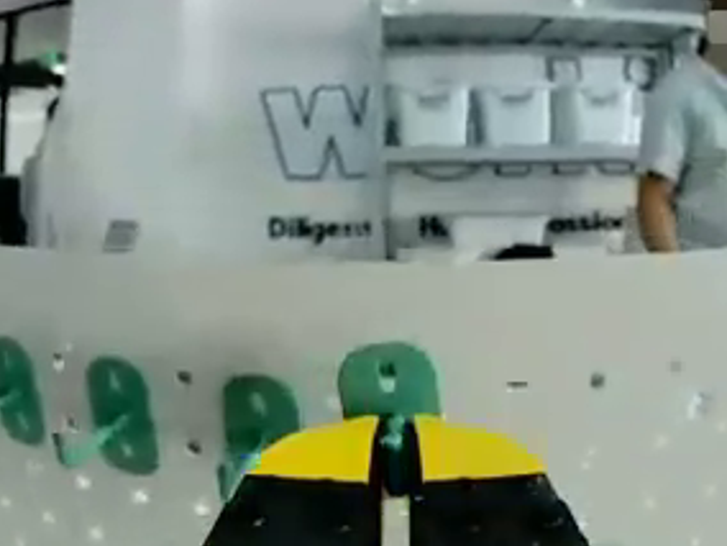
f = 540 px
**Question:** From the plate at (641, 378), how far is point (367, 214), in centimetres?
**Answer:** 252cm

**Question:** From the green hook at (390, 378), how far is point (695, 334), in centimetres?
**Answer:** 10cm

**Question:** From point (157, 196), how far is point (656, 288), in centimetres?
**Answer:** 260cm

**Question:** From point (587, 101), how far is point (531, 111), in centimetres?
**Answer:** 23cm

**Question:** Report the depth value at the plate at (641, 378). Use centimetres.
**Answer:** 16cm

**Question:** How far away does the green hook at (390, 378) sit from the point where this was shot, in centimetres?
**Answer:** 14cm

